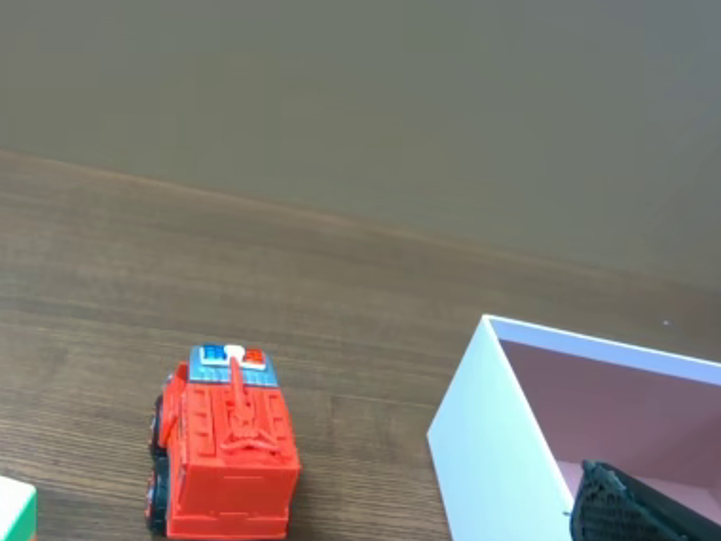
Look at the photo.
Q: What's the distance between the gripper's fingertips and the truck?
A: 15.3 cm
